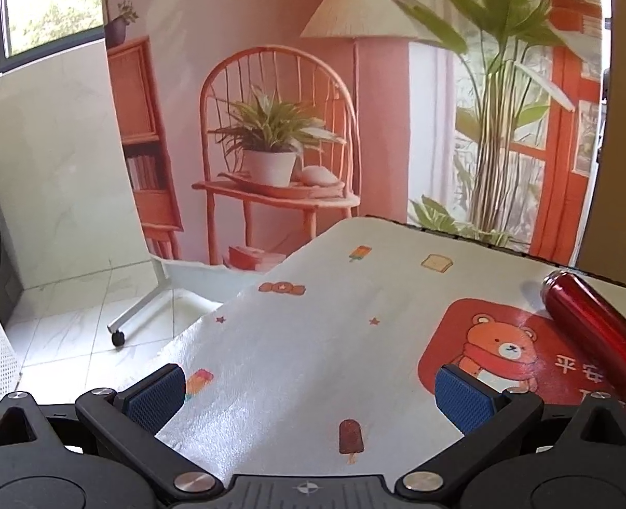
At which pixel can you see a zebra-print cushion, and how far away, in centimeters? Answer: Not in the image.
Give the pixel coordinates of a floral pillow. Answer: Not in view.
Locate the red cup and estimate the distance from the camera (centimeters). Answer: (601, 334), 32 centimeters
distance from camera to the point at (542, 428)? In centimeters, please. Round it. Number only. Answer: 8
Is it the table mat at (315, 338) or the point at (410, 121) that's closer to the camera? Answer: table mat at (315, 338)
